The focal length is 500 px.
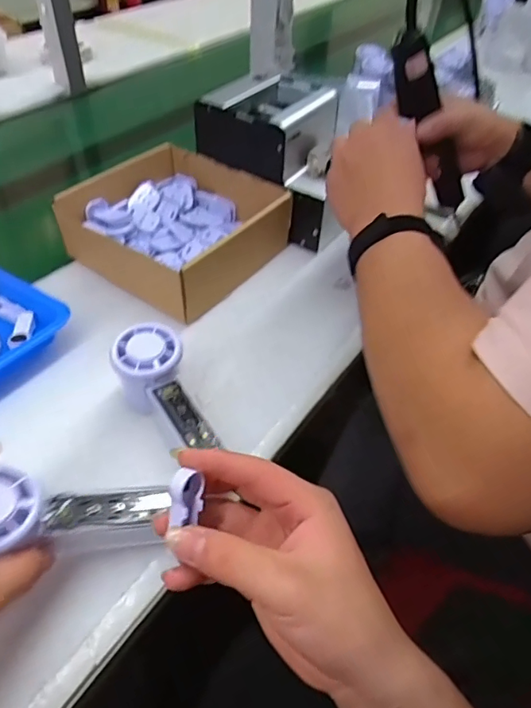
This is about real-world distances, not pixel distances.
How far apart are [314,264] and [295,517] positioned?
373 mm

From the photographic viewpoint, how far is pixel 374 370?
340 mm

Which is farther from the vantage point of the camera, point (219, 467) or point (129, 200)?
point (129, 200)

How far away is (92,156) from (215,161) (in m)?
0.517

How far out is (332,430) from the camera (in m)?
0.708

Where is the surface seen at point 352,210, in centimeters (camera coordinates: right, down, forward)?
(7.7, -12.6, 44.3)

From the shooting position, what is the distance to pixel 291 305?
1.758 ft

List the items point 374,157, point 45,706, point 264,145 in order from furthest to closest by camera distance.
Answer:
point 264,145
point 374,157
point 45,706

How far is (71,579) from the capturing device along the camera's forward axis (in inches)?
13.52

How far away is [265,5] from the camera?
65.5 cm

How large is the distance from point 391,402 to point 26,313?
14.65 inches

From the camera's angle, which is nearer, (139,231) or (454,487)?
(454,487)

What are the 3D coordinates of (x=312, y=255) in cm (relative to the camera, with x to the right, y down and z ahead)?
(5.6, -11.9, 60.9)

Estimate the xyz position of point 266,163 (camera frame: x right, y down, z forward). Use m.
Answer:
(0.001, -0.219, 0.577)

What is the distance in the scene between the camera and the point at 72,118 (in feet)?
3.181

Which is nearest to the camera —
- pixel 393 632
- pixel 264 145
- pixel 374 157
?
pixel 393 632

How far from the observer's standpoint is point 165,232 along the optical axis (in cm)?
60.7

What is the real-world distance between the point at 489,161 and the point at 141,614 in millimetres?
599

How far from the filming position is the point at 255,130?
563 millimetres

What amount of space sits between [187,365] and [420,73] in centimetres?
38.8

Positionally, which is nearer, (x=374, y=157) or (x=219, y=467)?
(x=219, y=467)

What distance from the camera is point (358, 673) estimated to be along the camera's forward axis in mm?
248

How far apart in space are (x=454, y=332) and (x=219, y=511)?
0.175 metres
